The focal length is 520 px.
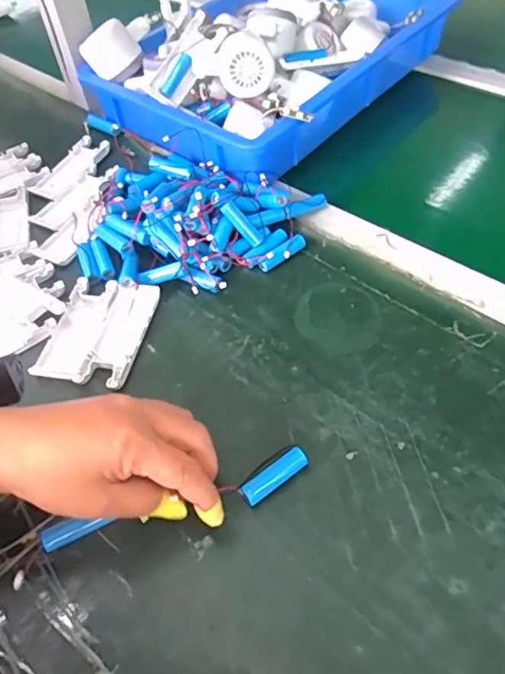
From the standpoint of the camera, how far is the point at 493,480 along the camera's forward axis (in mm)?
358

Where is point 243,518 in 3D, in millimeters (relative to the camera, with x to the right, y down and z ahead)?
(-6, 121, 357)

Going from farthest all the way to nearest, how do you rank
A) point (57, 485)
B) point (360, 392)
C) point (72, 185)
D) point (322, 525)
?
point (72, 185), point (360, 392), point (322, 525), point (57, 485)

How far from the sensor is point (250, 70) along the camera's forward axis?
0.511 metres

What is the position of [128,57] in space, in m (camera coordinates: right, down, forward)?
(-0.144, -0.324, 0.577)

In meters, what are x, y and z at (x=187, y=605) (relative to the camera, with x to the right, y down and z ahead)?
(-0.040, 0.163, 0.331)

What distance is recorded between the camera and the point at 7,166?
601 millimetres

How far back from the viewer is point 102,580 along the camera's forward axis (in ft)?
1.125

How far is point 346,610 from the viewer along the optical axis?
0.322 meters

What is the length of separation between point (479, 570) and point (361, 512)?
7.5 cm

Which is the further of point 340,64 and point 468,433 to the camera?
point 340,64

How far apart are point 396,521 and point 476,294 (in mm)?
210

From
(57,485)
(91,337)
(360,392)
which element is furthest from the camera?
(91,337)

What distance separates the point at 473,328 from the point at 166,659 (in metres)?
0.322

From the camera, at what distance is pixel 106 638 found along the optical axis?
32.4cm

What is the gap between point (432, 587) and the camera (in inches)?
12.80

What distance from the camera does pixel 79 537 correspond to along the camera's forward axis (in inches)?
13.89

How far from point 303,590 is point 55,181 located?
49.3cm

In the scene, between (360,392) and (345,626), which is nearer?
(345,626)

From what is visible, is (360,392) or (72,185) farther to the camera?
(72,185)

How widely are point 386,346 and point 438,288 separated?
79mm

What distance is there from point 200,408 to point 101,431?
0.122m

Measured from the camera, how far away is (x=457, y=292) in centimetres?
44.9
